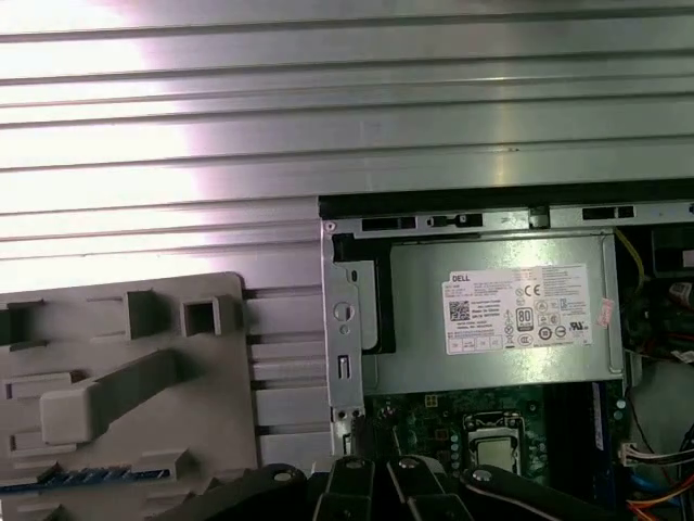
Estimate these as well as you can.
Could you work out the distance between the spot at 686,162 and the grey moulded plastic tray @ 76,315?
Answer: I get 0.560 meters.
Could you work out the distance between the spot at 342,145 and the spot at 39,333?
Answer: I get 0.307 meters.
Could you work out the distance between the spot at 679,369 and the spot at 381,71?
Answer: I get 0.377 meters.
Could you work out the distance between the spot at 176,49 and the spot at 460,253?
Answer: I get 0.323 meters.
Tell me the distance from the viewpoint to the grey moulded plastic tray @ 76,315.
Answer: Approximately 0.364 meters.
Is the spot at 381,71 out past 0.3 meters from the camera? (Y/N)
Answer: Y
